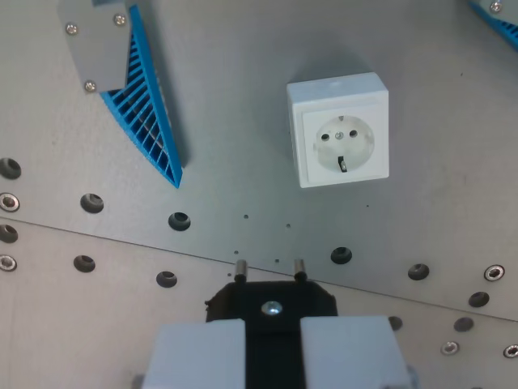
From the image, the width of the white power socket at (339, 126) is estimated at 6 cm.
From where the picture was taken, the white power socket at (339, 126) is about 33 cm away.
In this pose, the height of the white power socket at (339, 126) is 5 cm.
